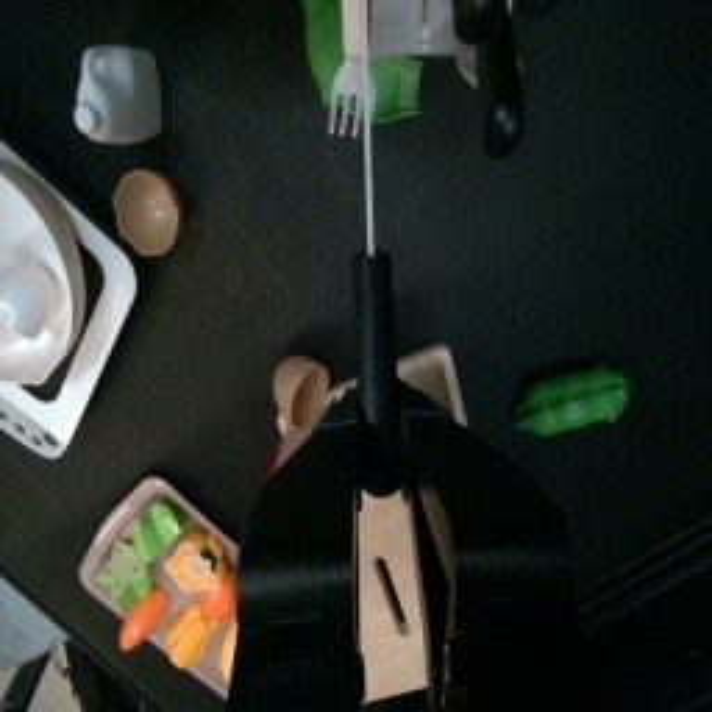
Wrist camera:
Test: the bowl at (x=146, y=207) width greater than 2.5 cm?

yes

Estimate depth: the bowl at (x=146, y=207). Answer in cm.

29.1 cm

